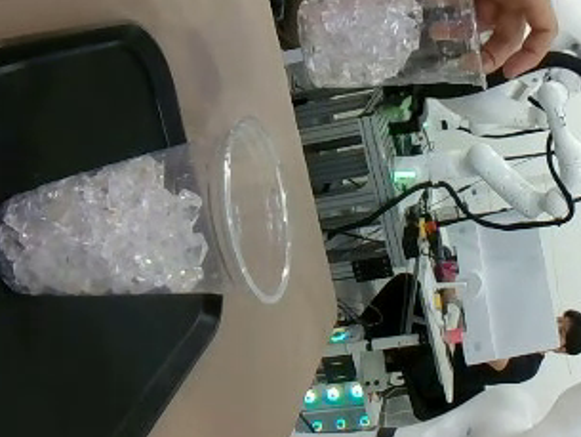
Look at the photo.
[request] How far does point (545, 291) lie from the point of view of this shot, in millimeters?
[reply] approximately 2448 mm
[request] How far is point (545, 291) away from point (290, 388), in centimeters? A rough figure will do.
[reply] approximately 192 cm
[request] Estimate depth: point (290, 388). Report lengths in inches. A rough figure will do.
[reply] approximately 31 in
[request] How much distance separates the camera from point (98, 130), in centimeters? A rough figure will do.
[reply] approximately 48 cm
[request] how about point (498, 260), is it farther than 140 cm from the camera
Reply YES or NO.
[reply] YES
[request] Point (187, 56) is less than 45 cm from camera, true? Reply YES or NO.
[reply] NO
